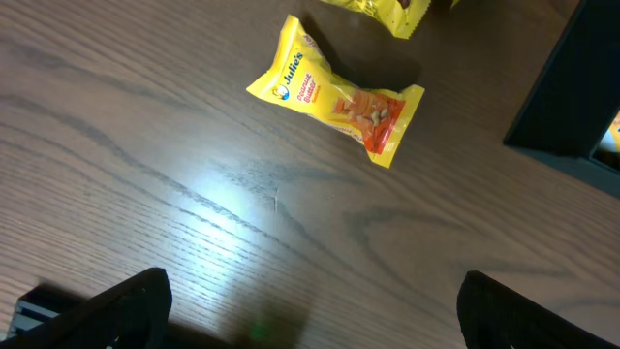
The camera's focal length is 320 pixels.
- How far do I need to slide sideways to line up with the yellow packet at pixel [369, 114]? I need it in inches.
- Roughly 1.6 inches right.
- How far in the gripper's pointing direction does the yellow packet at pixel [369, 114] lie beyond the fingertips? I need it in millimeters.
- It's 148 millimeters.
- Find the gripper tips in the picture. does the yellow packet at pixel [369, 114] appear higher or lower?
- The yellow packet at pixel [369, 114] is higher in the picture.
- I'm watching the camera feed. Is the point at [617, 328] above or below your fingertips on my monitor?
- The point at [617, 328] appears below the fingertips in the photo.
